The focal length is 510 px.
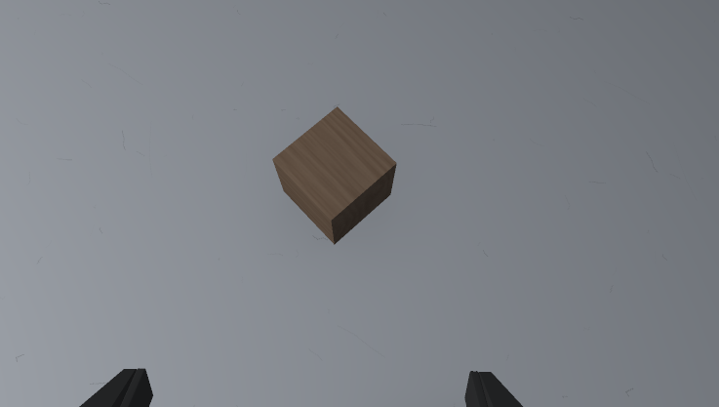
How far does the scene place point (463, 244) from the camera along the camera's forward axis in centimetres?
25.7

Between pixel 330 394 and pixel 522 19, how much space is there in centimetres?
23.7

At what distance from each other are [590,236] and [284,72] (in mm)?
187

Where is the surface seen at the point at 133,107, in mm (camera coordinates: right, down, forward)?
(-127, -54, 281)

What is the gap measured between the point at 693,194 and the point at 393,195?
0.508 ft

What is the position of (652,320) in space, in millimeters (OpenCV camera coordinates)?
(139, 56, 245)

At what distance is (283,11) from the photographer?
12.01 inches

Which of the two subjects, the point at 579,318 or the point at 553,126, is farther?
the point at 553,126

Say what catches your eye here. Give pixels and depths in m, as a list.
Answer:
- block [336, 174]: 0.226 m

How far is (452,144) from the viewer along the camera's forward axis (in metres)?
0.276

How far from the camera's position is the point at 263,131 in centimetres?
27.7

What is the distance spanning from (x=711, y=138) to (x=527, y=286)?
0.135 m

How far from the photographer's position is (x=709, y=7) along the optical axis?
30.8 centimetres

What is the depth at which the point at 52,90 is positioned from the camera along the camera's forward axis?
0.285 m

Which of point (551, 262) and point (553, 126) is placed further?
point (553, 126)

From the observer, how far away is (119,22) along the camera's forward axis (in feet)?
0.988

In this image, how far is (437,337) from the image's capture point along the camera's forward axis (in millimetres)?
241
